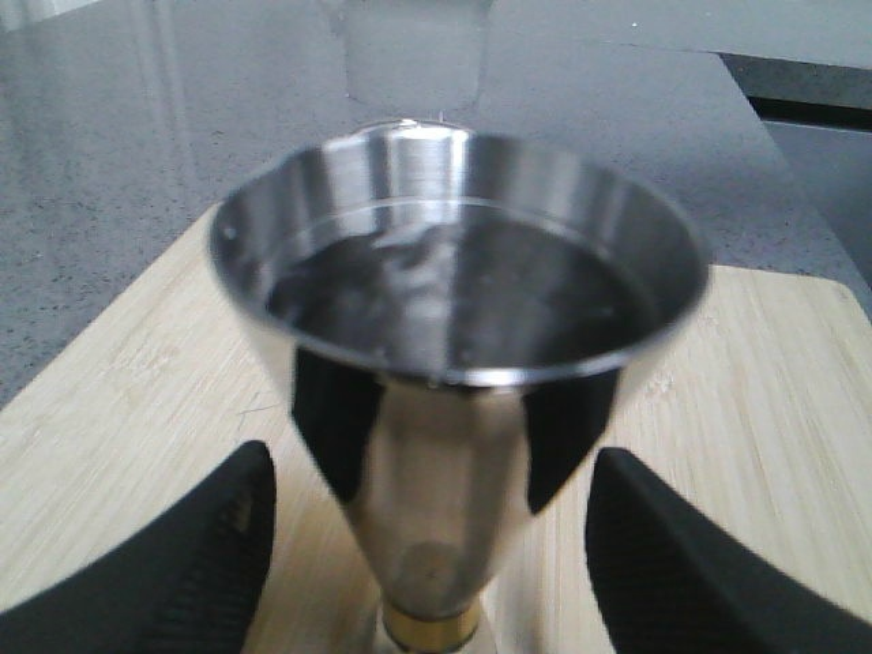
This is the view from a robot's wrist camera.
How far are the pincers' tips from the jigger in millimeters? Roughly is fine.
34mm
